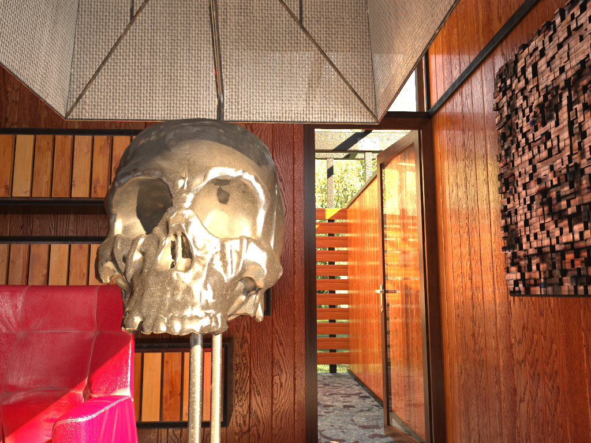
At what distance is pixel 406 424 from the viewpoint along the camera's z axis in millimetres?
3098

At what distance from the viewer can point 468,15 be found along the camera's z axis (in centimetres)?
243

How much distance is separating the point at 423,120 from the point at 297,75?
2596mm

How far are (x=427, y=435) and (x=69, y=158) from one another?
2387 millimetres

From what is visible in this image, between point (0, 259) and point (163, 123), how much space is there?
2.49 m

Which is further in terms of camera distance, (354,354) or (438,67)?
(354,354)

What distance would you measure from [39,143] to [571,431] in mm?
2539

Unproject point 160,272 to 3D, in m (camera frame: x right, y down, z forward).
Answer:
(-0.07, 0.03, 0.27)

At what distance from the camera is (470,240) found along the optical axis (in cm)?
240

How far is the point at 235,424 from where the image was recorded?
269 cm

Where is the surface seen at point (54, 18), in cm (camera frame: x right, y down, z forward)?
(-22, -19, 47)

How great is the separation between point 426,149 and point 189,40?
2.59 metres

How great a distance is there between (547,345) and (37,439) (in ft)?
5.61

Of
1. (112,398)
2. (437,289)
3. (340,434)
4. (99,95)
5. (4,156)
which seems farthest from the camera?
(340,434)

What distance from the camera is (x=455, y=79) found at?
8.54 ft

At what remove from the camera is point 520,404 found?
1917mm

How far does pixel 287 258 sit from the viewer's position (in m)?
2.83

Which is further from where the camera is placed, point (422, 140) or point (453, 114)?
point (422, 140)

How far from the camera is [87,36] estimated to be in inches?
20.2

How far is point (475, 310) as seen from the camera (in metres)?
2.33

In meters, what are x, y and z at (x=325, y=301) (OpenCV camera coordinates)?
(0.35, 0.95, 6.02)

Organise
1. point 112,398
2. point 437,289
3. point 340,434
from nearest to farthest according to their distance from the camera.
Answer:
1. point 112,398
2. point 437,289
3. point 340,434

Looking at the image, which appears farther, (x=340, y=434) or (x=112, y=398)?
(x=340, y=434)
